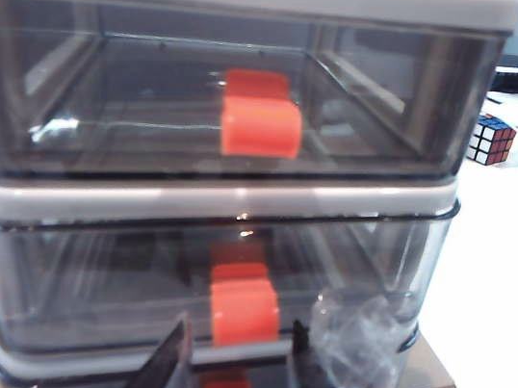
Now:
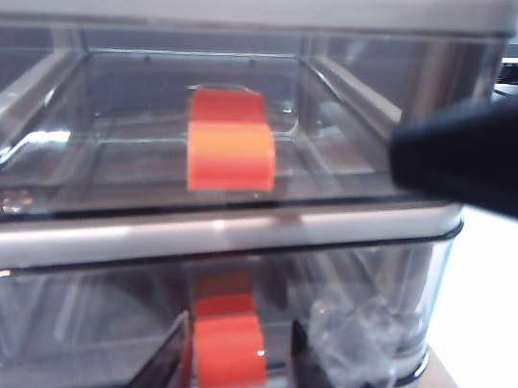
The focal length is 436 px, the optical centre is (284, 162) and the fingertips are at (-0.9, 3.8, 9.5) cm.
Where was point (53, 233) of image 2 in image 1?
[84, 191]
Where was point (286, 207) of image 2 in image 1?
[302, 180]
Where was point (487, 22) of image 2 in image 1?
[489, 20]
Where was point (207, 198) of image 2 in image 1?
[228, 168]
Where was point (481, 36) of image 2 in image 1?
[483, 33]
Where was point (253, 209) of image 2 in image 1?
[271, 180]
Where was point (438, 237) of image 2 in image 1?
[436, 216]
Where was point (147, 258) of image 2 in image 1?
[170, 221]
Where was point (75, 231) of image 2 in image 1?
[105, 191]
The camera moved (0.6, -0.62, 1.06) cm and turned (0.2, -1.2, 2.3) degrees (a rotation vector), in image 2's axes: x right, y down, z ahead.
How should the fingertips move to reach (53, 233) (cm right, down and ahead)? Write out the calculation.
Match in image 1: (84, 191)
Lens distortion: small
Corrected for the turn = (84, 191) rotated by (-0.2, 1.2, -2.3) degrees = (96, 200)
Shift in x = 96 - 53 = 43 px
Pixels from centre = 96 - 284 = -188 px
Depth = (focal length · move right - pixels from centre · move ahead) / shift = (436 · 0.6 - (-188) · 1.06) / 43 = (261.6 - (-199.28)) / 43 = 460.88 / 43 = 10.7 cm
Right of the camera = (x - centre x) · depth / focal length = (53 - 284) · 10.7 / 436 = -5.7 cm
Down from the camera = (y - centre y) · depth / focal length = (233 - 162) · 10.7 / 436 = 1.7 cm
From the fingertips = (right, down, depth) - fingertips = (-5.7, 1.7, 10.7) - (-0.9, 3.8, 9.5) = (-4.8, -2.1, 1.2) cm
If I closed now, would that point be between the fingertips? no
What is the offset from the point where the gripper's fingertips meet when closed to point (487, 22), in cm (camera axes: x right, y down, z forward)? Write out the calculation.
Match in image 1: (489, 20)
Lens distortion: small
Corrected for the turn = (489, 20) rotated by (-0.2, 1.2, -2.3) degrees = (494, 12)
Shift in y = 12 - 22 = -10 px
Pixels from centre = 12 - 162 = -150 px
Depth = (focal length · move down - pixels from centre · move ahead) / shift = (436 · (-0.62) - (-150) · 1.06) / (-10) = (-270.32 - (-159)) / (-10) = -111.32 / (-10) = 11.1 cm
Right of the camera = (x - centre x) · depth / focal length = (487 - 284) · 11.1 / 436 = 5.2 cm
Down from the camera = (y - centre y) · depth / focal length = (22 - 162) · 11.1 / 436 = -3.6 cm
From the fingertips = (right, down, depth) - fingertips = (5.2, -3.6, 11.1) - (-0.9, 3.8, 9.5) = (6.1, -7.4, 1.6) cm
If I closed now, would that point be between the fingertips? no
